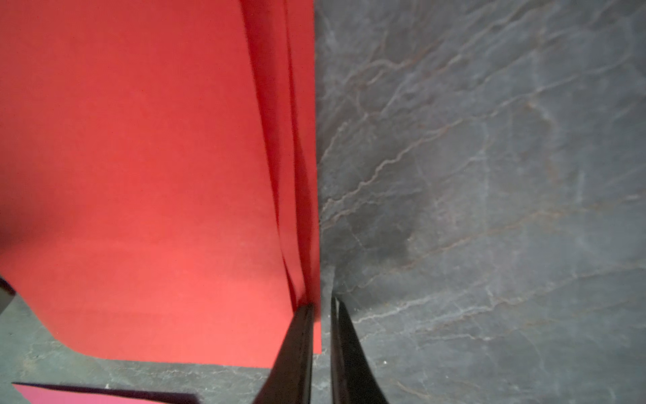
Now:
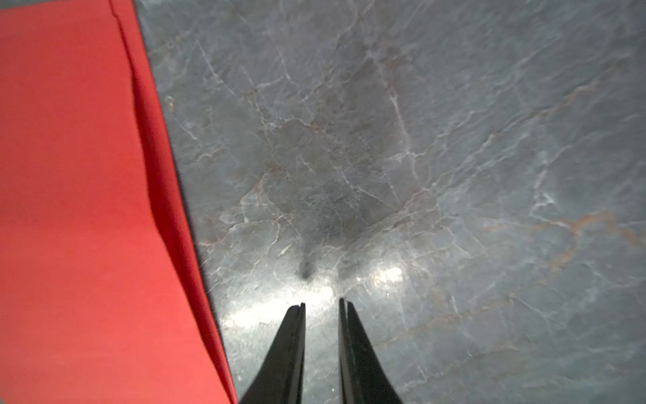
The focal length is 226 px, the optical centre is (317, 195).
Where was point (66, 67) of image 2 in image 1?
out of view
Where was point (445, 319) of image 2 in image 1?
[552, 216]
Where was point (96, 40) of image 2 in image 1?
out of view
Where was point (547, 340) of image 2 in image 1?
out of view
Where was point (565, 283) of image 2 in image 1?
out of view
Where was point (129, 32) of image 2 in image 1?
out of view
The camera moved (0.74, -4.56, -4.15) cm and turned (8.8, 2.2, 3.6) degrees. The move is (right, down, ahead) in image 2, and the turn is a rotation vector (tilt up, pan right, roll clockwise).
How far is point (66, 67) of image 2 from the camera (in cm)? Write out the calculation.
Same point in image 1: out of view, so can't triangulate
Estimated depth ≈ 9.0 cm
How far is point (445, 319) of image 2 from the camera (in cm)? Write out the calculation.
Same point in image 1: (552, 216)
Lens distortion: small, but non-square pixels can throw off triangulation
Estimated depth ≈ 11.4 cm
